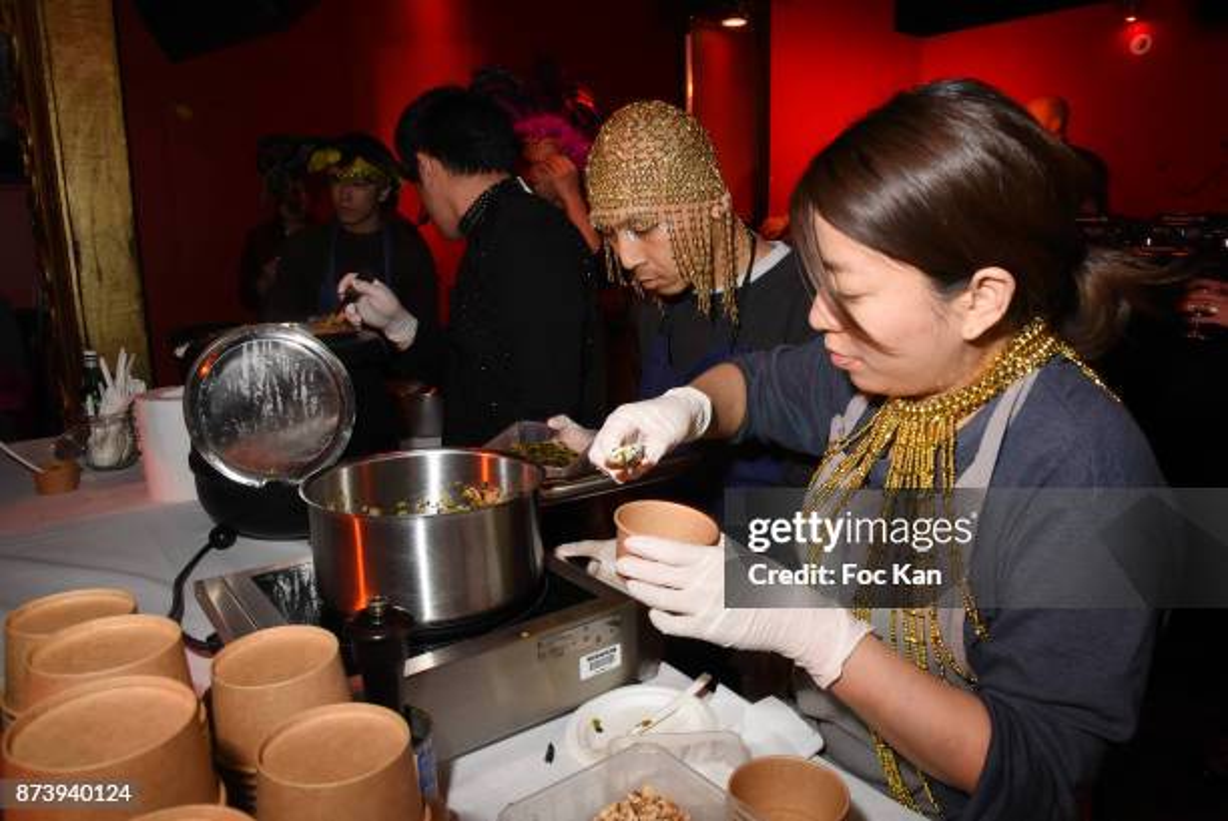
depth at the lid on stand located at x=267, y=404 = 129.5 cm
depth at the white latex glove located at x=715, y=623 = 93.5 cm
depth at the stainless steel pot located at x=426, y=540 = 92.1 cm
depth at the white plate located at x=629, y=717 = 98.2 cm
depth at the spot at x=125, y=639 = 76.6 cm
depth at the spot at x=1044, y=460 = 91.1 cm
